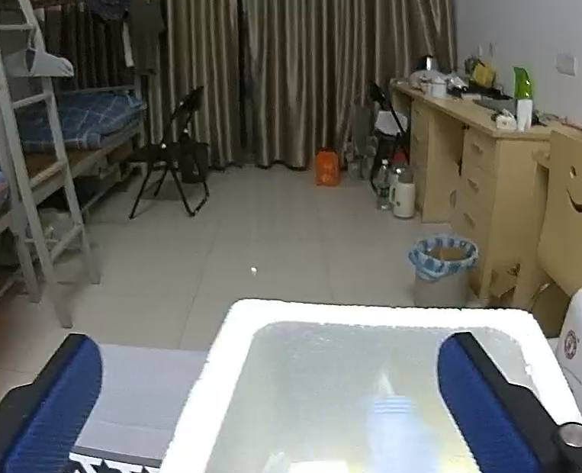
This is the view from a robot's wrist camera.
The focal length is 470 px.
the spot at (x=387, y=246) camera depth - 245.4 cm.
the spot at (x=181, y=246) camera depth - 247.8 cm.
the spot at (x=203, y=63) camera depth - 350.1 cm.
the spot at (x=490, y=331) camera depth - 23.9 cm.
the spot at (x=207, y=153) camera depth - 340.2 cm.
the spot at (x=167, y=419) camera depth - 38.8 cm.
